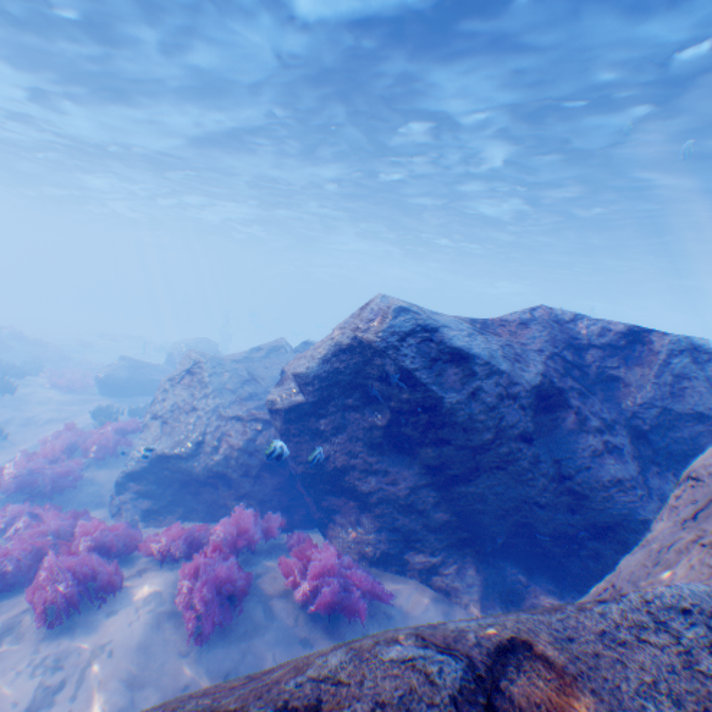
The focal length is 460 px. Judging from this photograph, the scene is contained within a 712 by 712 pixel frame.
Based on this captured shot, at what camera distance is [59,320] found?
52.8 meters

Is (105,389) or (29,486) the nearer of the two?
(29,486)

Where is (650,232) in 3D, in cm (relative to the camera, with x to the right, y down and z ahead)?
(1666, -710, 2696)

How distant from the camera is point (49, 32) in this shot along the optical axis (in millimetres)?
13795

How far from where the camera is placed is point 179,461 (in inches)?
381

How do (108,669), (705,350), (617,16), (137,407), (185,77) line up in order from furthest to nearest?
(137,407)
(185,77)
(617,16)
(705,350)
(108,669)

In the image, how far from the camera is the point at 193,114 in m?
18.8

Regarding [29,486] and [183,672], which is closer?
[183,672]

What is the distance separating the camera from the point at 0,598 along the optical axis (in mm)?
6830

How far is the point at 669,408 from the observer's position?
644 centimetres

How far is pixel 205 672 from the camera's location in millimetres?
5428

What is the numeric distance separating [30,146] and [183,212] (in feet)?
48.5

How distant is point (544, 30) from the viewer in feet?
36.6

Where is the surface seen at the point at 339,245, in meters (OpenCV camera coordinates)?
(-1.83, -11.36, 46.48)

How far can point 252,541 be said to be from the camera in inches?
292

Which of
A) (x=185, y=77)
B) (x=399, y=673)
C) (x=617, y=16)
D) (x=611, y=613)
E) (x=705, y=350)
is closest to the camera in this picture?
(x=399, y=673)

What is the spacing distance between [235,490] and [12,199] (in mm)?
55888

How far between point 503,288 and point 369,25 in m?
53.1

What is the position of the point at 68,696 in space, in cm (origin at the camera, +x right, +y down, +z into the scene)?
(-316, 371, 508)

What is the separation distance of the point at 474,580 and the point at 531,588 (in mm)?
729

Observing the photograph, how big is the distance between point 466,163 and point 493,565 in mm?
17901

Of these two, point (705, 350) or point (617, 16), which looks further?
point (617, 16)

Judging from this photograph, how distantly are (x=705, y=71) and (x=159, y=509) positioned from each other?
674 inches
